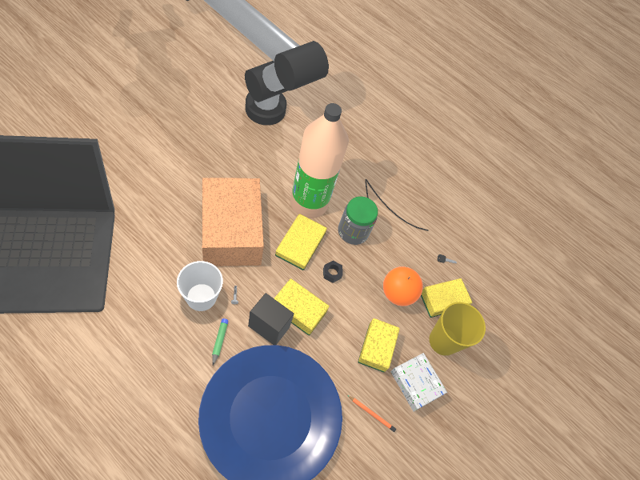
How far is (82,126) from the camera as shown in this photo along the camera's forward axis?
124.2 centimetres

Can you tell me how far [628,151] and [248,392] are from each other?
120.7cm

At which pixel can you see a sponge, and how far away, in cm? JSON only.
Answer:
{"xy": [302, 306], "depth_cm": 107.6}

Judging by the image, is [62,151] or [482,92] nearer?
[62,151]

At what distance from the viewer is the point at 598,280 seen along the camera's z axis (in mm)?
1266

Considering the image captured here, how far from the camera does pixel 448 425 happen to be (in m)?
1.049

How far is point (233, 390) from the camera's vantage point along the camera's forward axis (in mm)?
1010

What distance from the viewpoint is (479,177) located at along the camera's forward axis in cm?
135.7

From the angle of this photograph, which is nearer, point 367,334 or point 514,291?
point 367,334

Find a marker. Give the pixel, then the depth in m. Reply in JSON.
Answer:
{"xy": [219, 339], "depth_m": 1.044}

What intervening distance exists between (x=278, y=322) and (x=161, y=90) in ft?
2.253

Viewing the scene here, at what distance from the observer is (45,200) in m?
1.089

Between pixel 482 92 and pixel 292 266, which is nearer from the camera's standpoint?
pixel 292 266

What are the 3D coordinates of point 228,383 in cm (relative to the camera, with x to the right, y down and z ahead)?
(-17.1, 26.8, 100.9)

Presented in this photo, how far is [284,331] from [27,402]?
468mm

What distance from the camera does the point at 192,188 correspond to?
121.1 centimetres

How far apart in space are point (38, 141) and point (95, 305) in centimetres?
31.8

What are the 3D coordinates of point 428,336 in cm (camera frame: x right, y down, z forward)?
(22.6, 20.1, 113.1)

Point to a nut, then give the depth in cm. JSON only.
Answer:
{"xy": [330, 276], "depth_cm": 113.8}

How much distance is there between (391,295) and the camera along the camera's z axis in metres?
1.108
